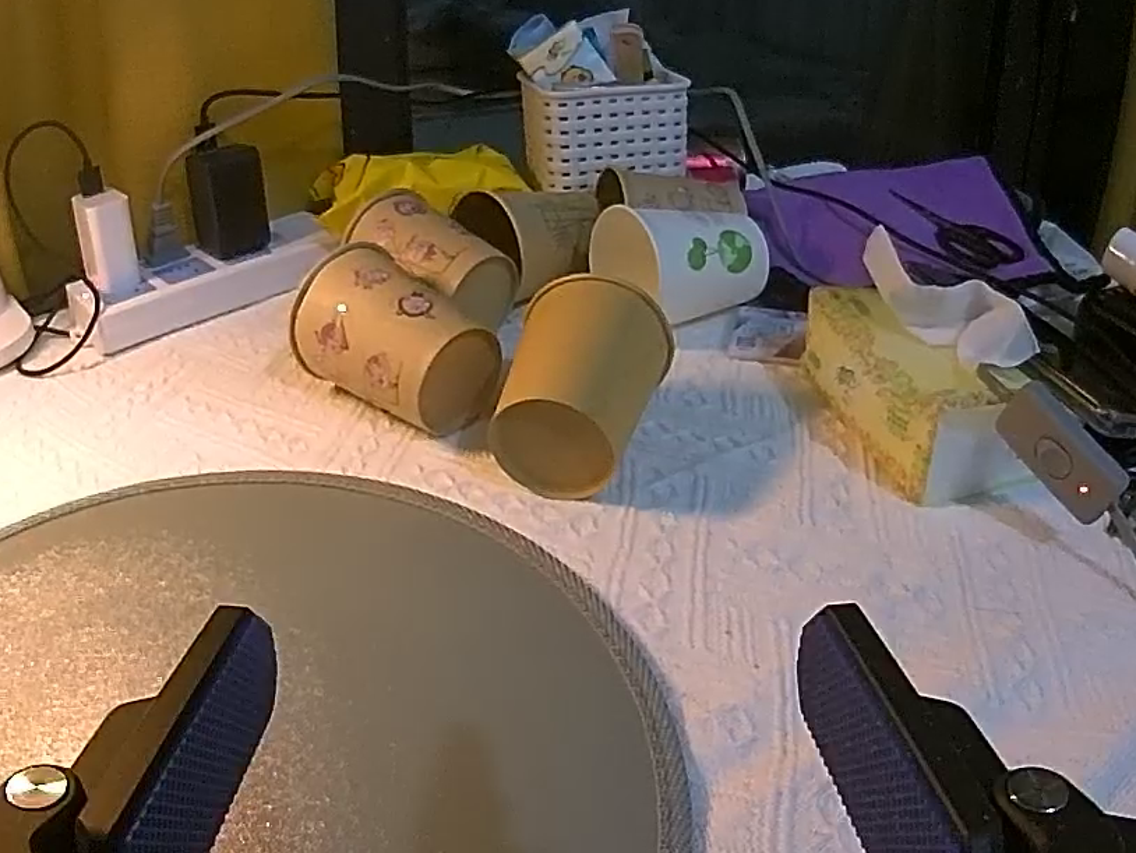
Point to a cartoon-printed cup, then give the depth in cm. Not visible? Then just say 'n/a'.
column 395, row 355, 36.9cm

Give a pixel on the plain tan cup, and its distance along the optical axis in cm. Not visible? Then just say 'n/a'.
column 579, row 380, 33.2cm

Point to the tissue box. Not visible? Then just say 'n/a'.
column 898, row 380

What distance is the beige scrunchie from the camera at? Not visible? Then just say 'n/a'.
n/a

